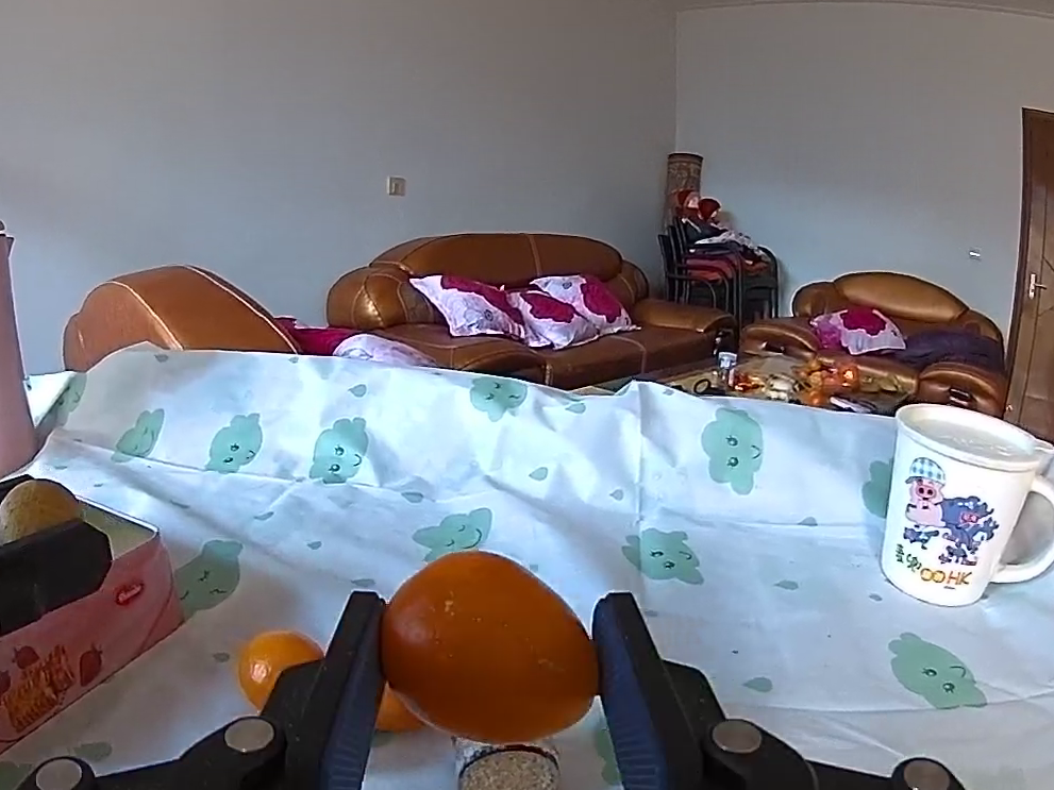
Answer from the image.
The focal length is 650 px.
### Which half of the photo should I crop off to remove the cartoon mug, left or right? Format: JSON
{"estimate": "right"}

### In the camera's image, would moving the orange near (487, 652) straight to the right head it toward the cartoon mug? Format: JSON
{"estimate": "yes"}

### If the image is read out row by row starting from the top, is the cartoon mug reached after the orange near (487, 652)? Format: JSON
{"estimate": "no"}

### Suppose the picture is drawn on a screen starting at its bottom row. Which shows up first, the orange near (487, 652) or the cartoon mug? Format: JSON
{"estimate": "the orange"}

